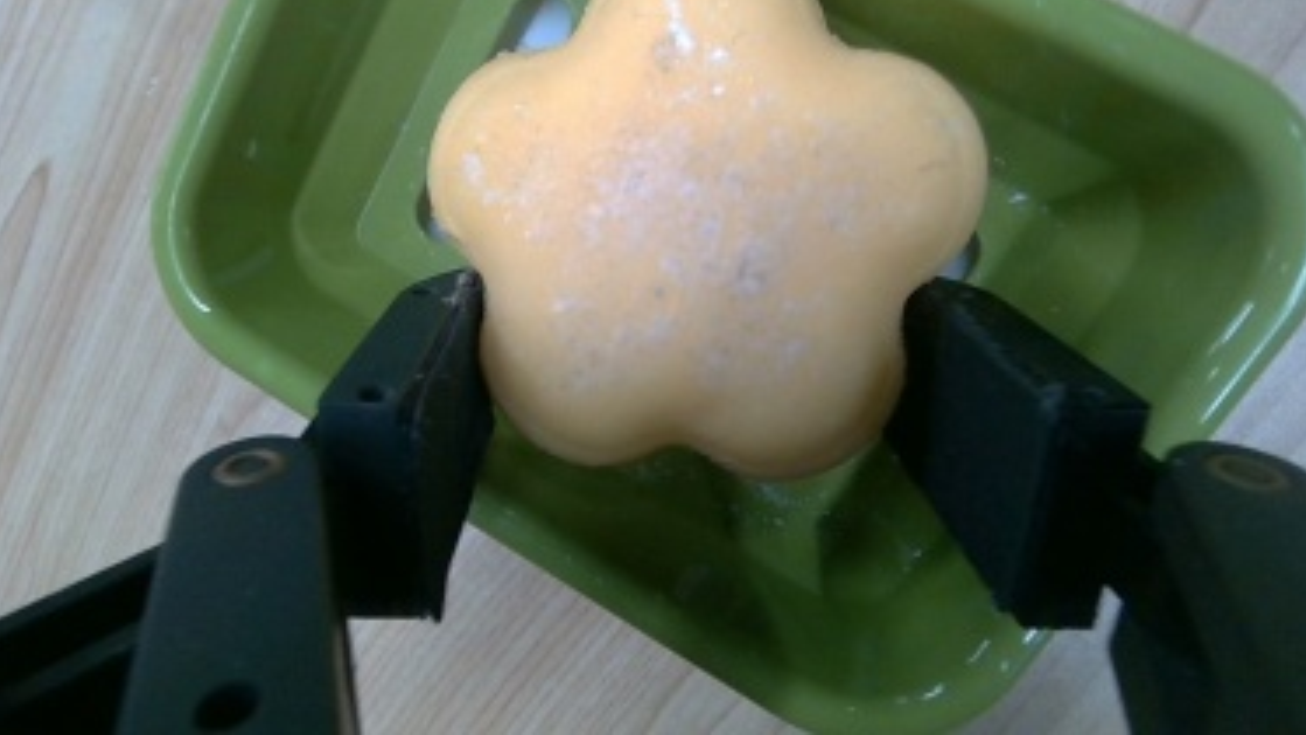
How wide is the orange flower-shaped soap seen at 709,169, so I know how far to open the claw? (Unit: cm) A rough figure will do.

5 centimeters

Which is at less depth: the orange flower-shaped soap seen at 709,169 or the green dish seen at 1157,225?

The orange flower-shaped soap

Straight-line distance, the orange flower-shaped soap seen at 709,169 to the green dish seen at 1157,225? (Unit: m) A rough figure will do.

0.06 meters

